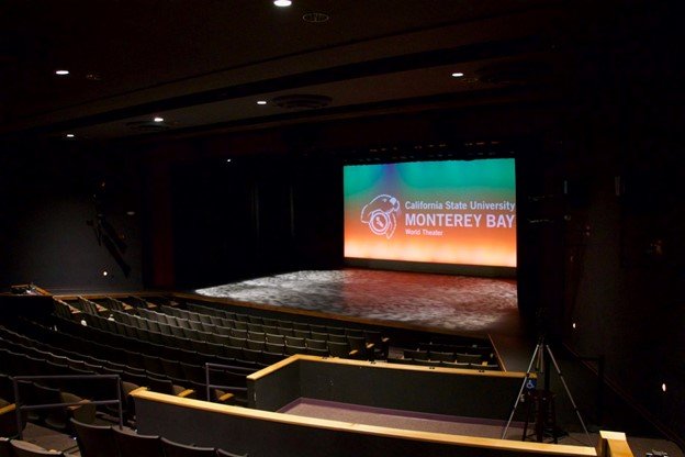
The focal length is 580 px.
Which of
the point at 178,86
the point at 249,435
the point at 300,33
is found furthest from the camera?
the point at 178,86

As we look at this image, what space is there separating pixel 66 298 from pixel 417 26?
11.5 meters

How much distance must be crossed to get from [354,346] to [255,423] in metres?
4.55

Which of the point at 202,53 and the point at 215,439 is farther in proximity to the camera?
the point at 202,53

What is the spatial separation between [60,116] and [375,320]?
705cm

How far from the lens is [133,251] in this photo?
604 inches

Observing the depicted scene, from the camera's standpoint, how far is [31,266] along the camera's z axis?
14.1 m

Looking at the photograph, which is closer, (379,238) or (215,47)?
(215,47)

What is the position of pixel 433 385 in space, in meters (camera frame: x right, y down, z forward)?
(0.77, 1.33, 4.92)

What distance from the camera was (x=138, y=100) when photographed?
9.34m

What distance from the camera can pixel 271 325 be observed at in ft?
34.0

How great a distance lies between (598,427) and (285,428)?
128 inches

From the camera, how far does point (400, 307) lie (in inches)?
471

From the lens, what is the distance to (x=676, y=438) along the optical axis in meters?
5.04

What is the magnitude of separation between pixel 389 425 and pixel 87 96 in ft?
22.6

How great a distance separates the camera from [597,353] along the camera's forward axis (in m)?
7.35

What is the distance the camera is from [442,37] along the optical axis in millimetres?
6055

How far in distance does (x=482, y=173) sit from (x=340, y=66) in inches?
322

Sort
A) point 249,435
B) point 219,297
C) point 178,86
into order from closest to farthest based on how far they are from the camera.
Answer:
1. point 249,435
2. point 178,86
3. point 219,297

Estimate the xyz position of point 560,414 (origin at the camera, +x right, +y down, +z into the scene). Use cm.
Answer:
(214, 182, 568)

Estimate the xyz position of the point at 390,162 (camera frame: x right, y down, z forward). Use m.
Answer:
(1.32, -1.84, 16.02)

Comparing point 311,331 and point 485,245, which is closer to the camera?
point 311,331

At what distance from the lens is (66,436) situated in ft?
15.7
